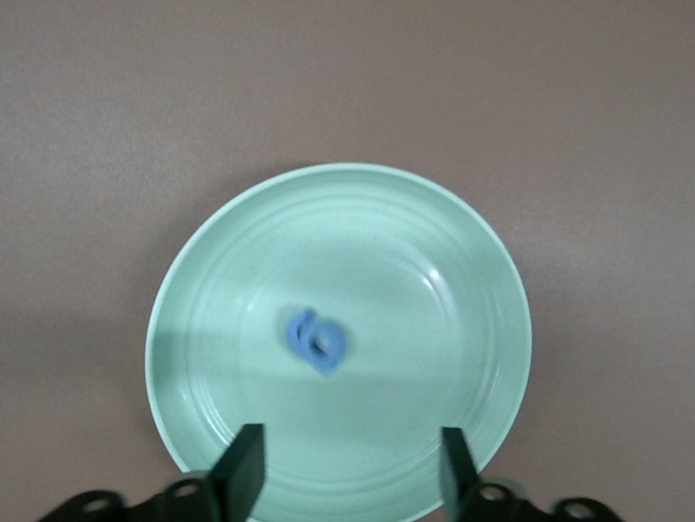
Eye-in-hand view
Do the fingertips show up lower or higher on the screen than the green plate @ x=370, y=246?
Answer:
lower
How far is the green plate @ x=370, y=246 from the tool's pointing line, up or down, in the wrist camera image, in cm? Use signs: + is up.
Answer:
+7.7
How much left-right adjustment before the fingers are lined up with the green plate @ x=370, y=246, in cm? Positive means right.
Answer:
+0.5
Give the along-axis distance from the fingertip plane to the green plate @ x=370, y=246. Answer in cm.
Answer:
9.1
